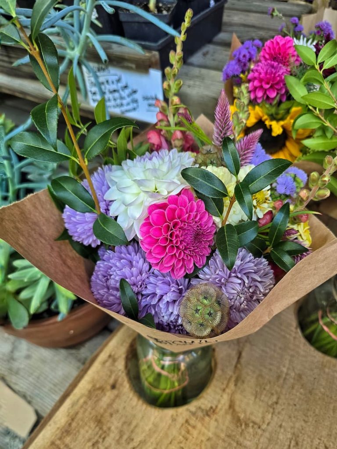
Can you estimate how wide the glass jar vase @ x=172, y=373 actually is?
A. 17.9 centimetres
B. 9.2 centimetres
B.
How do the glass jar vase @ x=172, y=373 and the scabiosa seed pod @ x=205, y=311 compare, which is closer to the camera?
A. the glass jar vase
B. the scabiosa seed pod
B.
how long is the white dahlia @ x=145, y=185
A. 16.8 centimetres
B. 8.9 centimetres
B.
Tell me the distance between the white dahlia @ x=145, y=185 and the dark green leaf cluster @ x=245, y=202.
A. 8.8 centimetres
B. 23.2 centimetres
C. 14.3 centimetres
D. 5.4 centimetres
A.
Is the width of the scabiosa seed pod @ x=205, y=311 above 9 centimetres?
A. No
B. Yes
A.
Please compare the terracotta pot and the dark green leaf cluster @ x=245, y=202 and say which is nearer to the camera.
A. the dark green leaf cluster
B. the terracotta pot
A.
